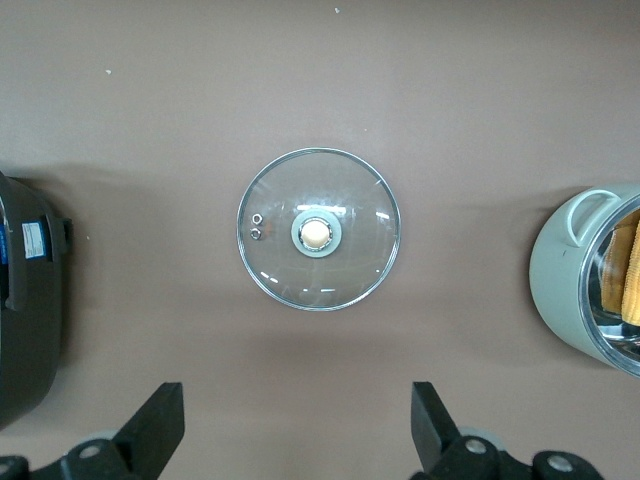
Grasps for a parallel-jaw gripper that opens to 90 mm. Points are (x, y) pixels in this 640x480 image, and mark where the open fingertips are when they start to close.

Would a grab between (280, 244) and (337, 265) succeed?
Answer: No

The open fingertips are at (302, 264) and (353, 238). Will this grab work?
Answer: No

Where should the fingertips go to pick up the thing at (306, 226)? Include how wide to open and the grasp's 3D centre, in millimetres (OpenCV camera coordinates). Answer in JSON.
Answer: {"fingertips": [[290, 214], [343, 247]], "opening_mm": 90, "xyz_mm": [-8, -19, 560]}

